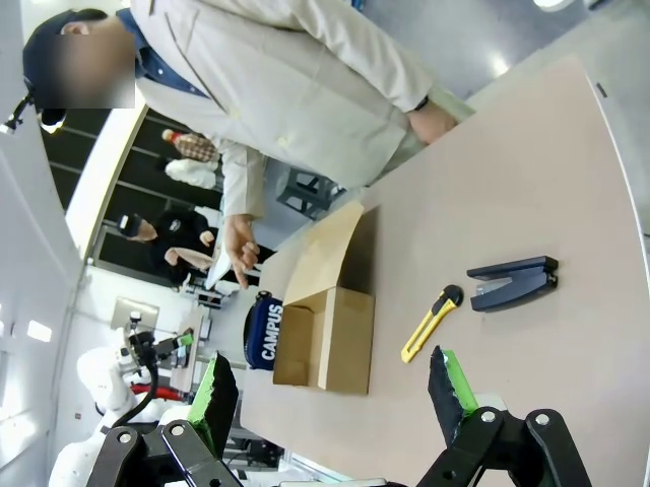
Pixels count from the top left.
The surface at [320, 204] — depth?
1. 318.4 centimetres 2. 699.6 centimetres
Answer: 1.
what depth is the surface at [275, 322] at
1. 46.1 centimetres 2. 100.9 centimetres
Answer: 2.
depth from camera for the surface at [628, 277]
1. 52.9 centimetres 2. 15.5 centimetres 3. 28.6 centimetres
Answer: 3.
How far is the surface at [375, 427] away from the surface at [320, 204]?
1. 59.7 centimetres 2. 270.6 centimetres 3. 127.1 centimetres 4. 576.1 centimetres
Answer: 2.
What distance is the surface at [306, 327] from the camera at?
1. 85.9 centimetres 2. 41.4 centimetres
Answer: 1.
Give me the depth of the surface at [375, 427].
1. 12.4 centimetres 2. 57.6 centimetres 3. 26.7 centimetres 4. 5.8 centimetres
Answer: 2.
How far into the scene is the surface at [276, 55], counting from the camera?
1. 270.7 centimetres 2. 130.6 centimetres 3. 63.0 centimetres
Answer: 3.
